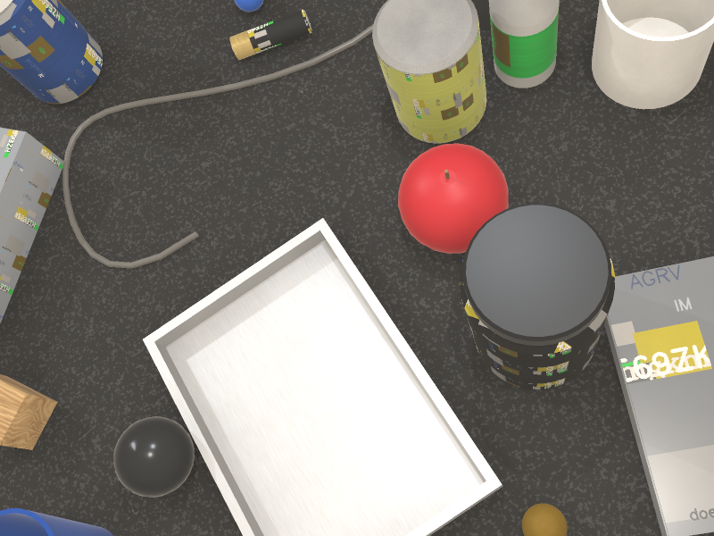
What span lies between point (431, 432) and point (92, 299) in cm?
30.5

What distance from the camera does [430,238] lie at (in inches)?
21.37

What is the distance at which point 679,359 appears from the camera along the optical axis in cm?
50.8

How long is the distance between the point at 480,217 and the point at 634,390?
153 millimetres

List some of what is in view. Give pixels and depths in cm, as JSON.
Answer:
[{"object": "ball", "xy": [153, 456], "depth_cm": 53.1}, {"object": "jar", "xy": [536, 294], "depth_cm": 41.9}]

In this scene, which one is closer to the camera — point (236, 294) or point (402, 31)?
point (402, 31)

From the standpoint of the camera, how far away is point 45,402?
0.60 meters

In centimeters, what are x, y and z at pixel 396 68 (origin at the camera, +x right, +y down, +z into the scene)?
(2.7, -13.7, 52.6)

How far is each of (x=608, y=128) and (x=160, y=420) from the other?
0.40 metres

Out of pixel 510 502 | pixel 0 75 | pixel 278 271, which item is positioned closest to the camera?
pixel 510 502

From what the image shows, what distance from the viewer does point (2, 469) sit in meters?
0.61

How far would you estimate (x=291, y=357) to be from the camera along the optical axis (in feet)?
1.92

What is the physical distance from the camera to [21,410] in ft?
1.91

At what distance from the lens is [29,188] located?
0.66 meters

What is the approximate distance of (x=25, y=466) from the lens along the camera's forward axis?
60.8 cm

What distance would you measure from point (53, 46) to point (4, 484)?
0.36 meters

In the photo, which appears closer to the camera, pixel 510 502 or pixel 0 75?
pixel 510 502

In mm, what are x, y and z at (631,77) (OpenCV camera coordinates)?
(199, -139, 558)
